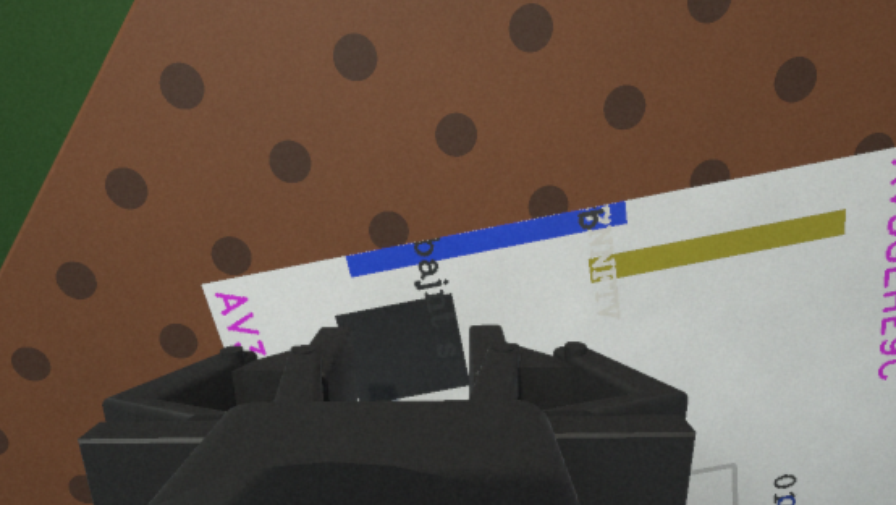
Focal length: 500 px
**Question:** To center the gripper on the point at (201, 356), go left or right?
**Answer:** Measured against the claw, the point at (201, 356) lies left.

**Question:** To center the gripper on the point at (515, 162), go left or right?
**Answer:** Measured against the claw, the point at (515, 162) lies right.

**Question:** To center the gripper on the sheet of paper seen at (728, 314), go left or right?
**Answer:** Measured against the claw, the sheet of paper seen at (728, 314) lies right.

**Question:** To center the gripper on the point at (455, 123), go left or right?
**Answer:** Measured against the claw, the point at (455, 123) lies right.

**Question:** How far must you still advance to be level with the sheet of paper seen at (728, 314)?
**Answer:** The forward distance from the fingertips along the approach axis to the sheet of paper seen at (728, 314) is 1.1 inches.

